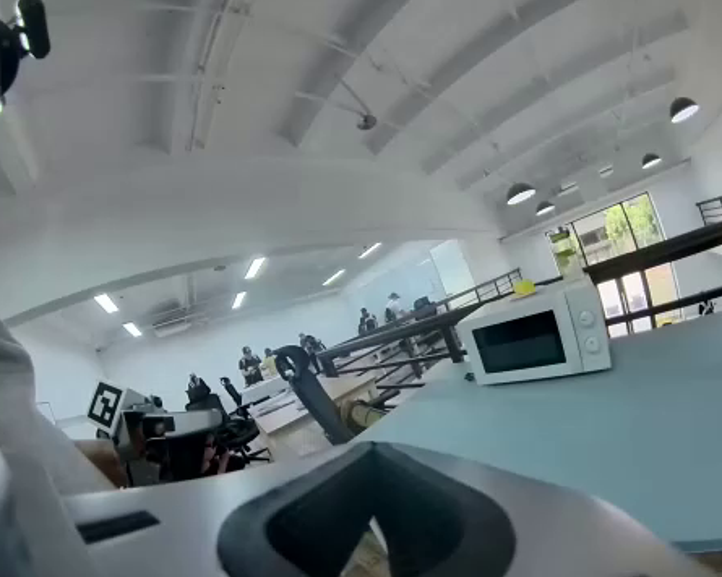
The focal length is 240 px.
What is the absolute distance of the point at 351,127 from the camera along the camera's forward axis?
10.523 ft

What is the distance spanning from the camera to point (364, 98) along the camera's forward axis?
281.3cm

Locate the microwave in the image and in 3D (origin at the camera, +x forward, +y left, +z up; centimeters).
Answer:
[537, 337], at (59.7, -50.9, -13.2)

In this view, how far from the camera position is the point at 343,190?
3365 mm

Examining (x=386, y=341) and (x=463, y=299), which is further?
(x=463, y=299)

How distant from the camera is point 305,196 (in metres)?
2.956

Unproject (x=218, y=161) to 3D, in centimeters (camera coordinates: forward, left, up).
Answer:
(242.0, 156.9, 142.6)

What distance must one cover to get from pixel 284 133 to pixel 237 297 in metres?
4.244

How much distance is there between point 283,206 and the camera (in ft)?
8.958

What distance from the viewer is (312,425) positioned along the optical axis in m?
1.352

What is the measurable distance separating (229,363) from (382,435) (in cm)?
646.3

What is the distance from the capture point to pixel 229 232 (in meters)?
2.281

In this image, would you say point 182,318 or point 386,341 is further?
point 182,318

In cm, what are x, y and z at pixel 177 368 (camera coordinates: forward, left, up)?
(518.1, 460.6, -186.5)

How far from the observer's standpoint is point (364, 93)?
2732 mm

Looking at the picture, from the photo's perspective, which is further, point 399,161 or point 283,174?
point 399,161

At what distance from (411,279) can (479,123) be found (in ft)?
11.495

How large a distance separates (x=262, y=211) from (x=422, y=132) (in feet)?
9.871
